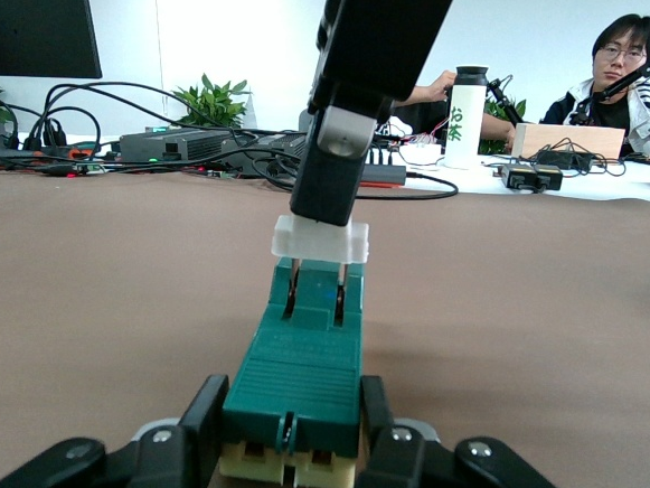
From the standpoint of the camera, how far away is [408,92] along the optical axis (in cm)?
15.8

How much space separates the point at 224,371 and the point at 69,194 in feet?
1.468

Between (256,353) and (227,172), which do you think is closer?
(256,353)

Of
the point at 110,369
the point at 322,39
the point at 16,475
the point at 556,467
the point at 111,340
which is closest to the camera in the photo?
the point at 16,475

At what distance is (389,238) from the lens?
412 mm

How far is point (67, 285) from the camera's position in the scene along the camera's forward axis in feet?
0.944

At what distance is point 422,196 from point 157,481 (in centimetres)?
53.3

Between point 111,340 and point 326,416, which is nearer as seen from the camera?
point 326,416

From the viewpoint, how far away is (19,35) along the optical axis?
77.5 cm

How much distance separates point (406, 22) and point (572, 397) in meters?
0.173

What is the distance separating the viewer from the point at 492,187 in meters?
0.749

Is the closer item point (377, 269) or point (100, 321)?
point (100, 321)

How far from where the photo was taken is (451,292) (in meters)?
0.299

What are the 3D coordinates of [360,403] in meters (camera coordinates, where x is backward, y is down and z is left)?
(-0.141, 0.052, -0.012)

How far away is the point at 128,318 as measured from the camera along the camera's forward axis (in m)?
0.249

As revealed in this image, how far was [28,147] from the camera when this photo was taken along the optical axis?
2.441ft

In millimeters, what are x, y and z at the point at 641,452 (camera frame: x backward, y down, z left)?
(-162, 80, -122)

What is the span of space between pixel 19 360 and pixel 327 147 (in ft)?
0.583

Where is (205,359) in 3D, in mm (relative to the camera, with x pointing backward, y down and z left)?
(-213, 57, 59)

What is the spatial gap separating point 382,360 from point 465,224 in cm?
29.5

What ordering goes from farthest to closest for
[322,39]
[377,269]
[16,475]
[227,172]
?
[227,172] → [377,269] → [322,39] → [16,475]

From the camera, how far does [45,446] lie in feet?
0.516

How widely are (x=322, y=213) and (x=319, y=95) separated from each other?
46mm
